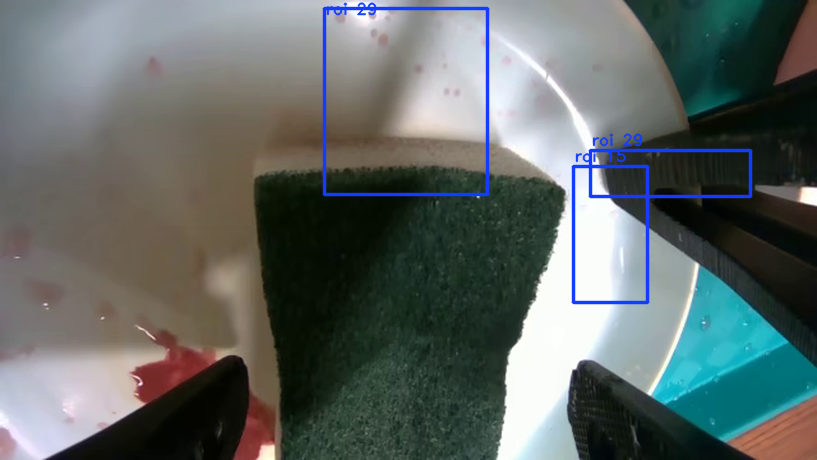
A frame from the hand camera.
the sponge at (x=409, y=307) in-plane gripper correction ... 0.0 inches right, then 1.0 inches up
